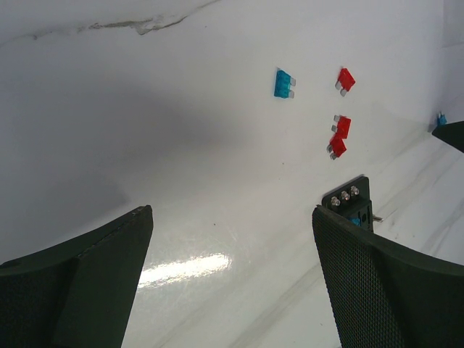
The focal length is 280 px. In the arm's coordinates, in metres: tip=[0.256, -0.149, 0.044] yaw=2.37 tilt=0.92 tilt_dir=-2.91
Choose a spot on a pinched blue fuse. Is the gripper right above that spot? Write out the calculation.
Pinched blue fuse: at (283, 90)
Spot straight below the gripper: (187, 197)
Gap right in the picture ≈ 0.078 m
Gap up in the picture ≈ 0.072 m
Picture right, in the arm's axes = (cos(yaw), sin(yaw)) = (cos(2.37), sin(2.37)) = (-0.717, 0.697)
Picture up, in the arm's axes = (-sin(yaw), cos(yaw)) = (-0.697, -0.717)
Move = gap right × picture right + gap up × picture up = 0.078 × (-0.717, 0.697) + 0.072 × (-0.697, -0.717) = (-0.106, 0.003) m
Goal = tip + move = (0.256, -0.149) + (-0.106, 0.003) = (0.150, -0.146) m
Distance to move = √((-0.106)² + 0.003²) = 0.106 m
Lined up (within 0.02 m)? 0.106 ≥ 0.02, so no
